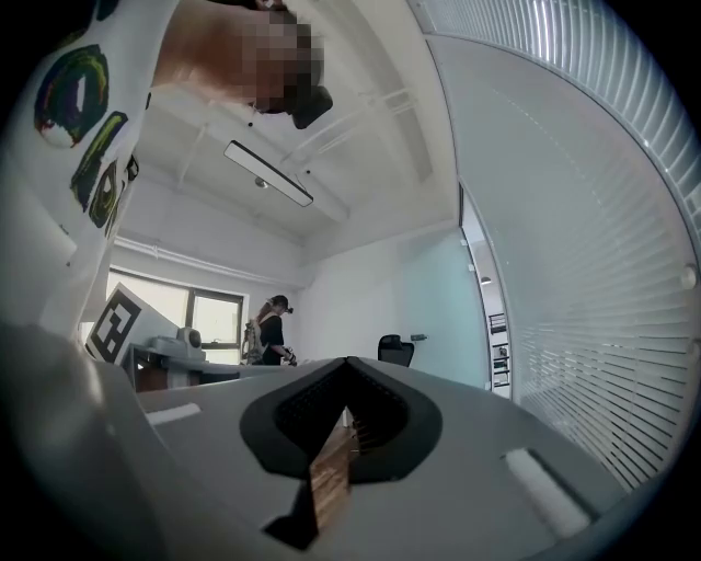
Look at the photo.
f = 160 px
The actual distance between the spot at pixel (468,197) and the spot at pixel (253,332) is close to 2.39 m.
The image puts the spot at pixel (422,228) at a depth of 2.35 m.
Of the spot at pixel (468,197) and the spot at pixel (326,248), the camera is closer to the spot at pixel (468,197).
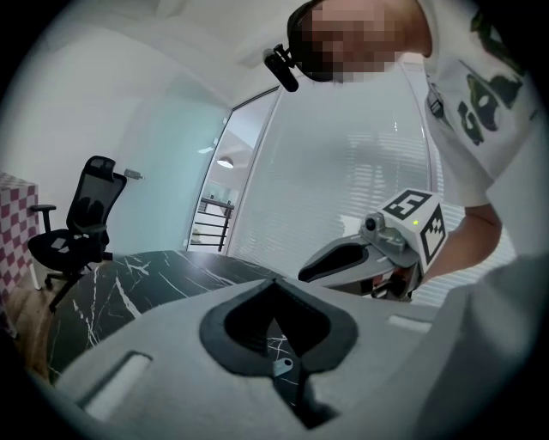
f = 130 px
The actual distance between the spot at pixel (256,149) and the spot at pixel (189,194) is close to 1.14 m.
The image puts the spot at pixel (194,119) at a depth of 1.26 m.
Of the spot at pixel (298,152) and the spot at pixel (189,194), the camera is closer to the spot at pixel (298,152).
